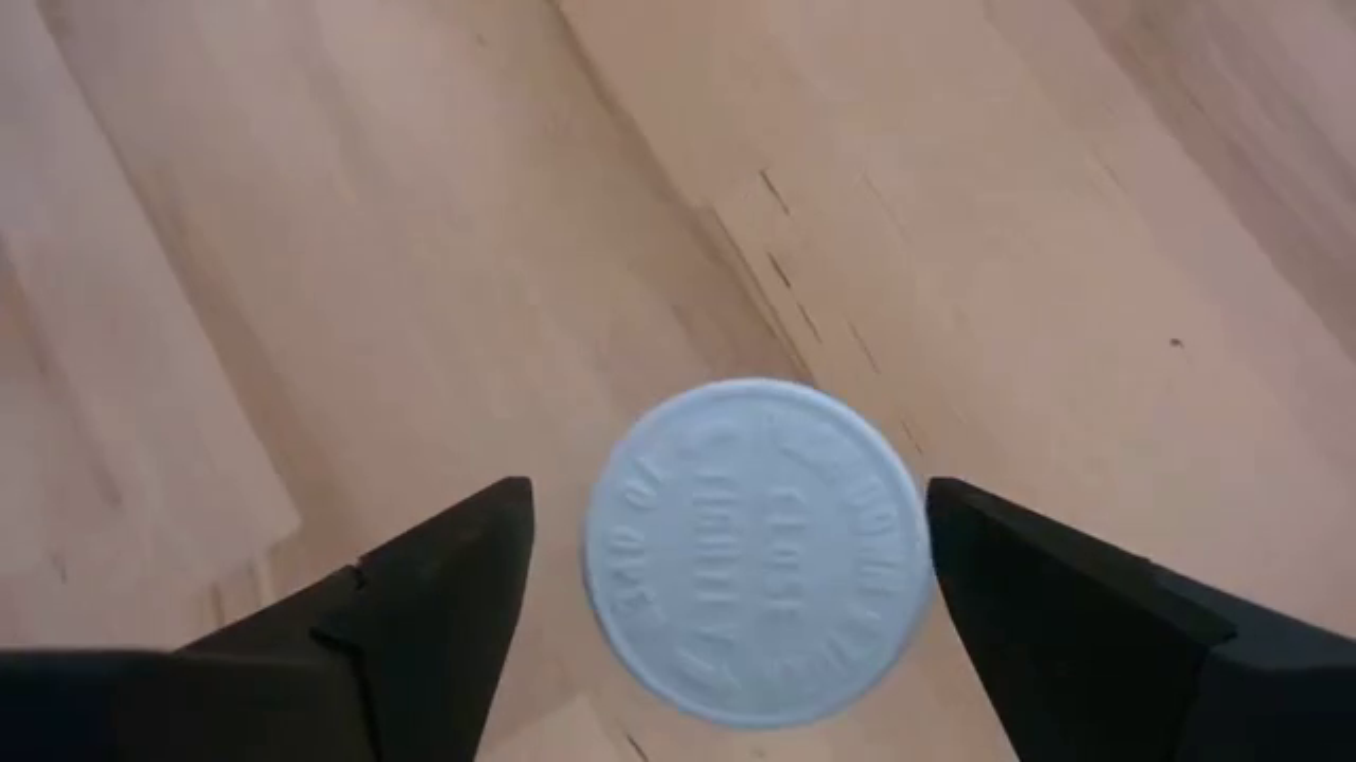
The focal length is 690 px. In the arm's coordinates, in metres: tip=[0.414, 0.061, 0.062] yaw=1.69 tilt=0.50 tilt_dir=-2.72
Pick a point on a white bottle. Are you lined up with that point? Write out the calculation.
White bottle: at (757, 555)
Spot straight below the gripper: (738, 500)
Error right in the image ≈ 0.004 m
Error up in the image ≈ -0.006 m
Image right, in the arm's axes = (cos(yaw), sin(yaw)) = (cos(1.69), sin(1.69)) = (-0.119, 0.993)
Image up, in the arm's axes = (-sin(yaw), cos(yaw)) = (-0.993, -0.119)
Move = error right × image right + error up × image up = 0.004 × (-0.119, 0.993) + (-0.006) × (-0.993, -0.119) = (0.005, 0.005) m
Target = tip + move = (0.414, 0.061) + (0.005, 0.005) = (0.419, 0.066) m
Distance to move = √(0.005² + 0.005²) = 0.007 m
Lined up (within 0.02 m)? 0.007 < 0.02, so yes
